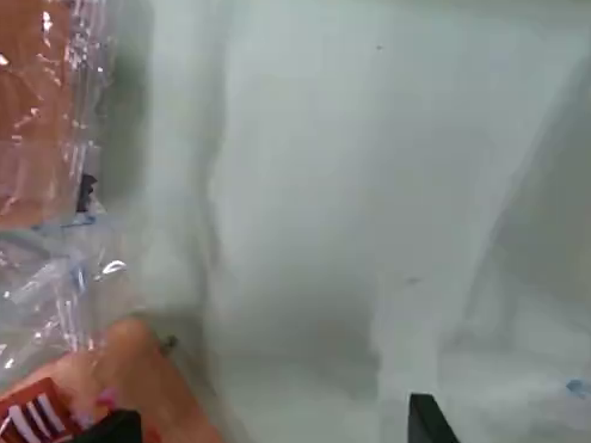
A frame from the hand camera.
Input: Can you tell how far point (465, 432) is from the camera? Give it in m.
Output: 0.157 m
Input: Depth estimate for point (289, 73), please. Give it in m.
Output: 0.148 m
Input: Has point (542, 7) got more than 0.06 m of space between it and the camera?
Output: Yes
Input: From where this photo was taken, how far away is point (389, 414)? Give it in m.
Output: 0.160 m
